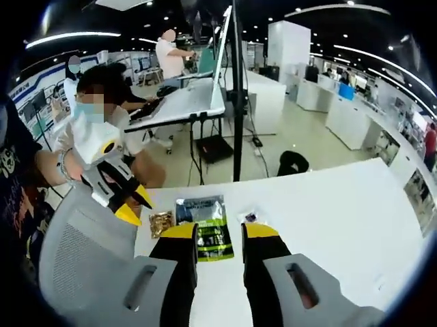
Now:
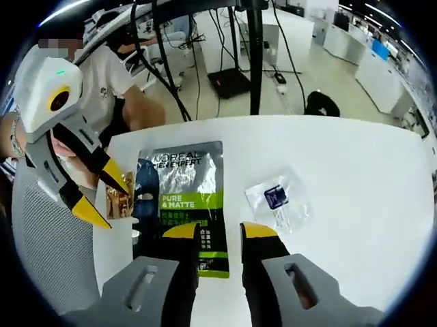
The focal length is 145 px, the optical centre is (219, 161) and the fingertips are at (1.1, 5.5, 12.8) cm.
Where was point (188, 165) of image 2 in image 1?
[205, 207]
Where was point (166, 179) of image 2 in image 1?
[194, 214]
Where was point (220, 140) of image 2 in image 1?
[222, 194]
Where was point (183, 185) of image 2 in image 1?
[204, 216]
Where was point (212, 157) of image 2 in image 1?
[219, 203]
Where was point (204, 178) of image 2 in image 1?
[215, 213]
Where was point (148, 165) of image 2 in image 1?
[182, 207]
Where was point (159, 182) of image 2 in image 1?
[192, 215]
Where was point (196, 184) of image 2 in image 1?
[211, 216]
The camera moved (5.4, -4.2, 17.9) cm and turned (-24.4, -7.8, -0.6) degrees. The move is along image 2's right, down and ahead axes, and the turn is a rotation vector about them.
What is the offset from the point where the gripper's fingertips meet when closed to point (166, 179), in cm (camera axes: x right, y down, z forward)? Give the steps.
Match in image 1: (194, 214)
Lens distortion: small
With the camera's turn undone = (194, 214) rotated by (24.4, 7.8, 0.6) degrees = (215, 150)
Disparity in x = 215 − 166 = 49 px
Pixels from centre = 215 − 219 = -4 px
Depth = (focal length × move right − pixels from centre × move ahead) ÷ disparity = (145 × 5.4 − (-4) × 17.9) ÷ 49 = (783 − (-71.6)) ÷ 49 = 854.6 ÷ 49 = 17.4 cm
Right of the camera ≈ -6.8 cm
Down from the camera ≈ 2.4 cm
From the fingertips = (right, down, depth) − fingertips = (-6.8, 2.4, 17.4) − (1.1, 5.5, 12.8) = (-7.9, -3.1, 4.6) cm
Between the fingers? no
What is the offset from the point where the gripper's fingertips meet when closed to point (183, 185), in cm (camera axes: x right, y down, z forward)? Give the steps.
Match in image 1: (204, 216)
Lens distortion: small
With the camera's turn undone = (204, 216) rotated by (24.4, 7.8, 0.6) degrees = (224, 152)
Disparity in x = 224 − 183 = 41 px
Pixels from centre = 224 − 219 = 5 px
Depth = (focal length × move right − pixels from centre × move ahead) ÷ disparity = (145 × 5.4 − 5 × 17.9) ÷ 41 = (783 − 89.5) ÷ 41 = 693.5 ÷ 41 = 16.9 cm
Right of the camera ≈ -4.4 cm
Down from the camera ≈ 3.0 cm
From the fingertips = (right, down, depth) − fingertips = (-4.4, 3.0, 16.9) − (1.1, 5.5, 12.8) = (-5.5, -2.5, 4.1) cm
Between the fingers? no
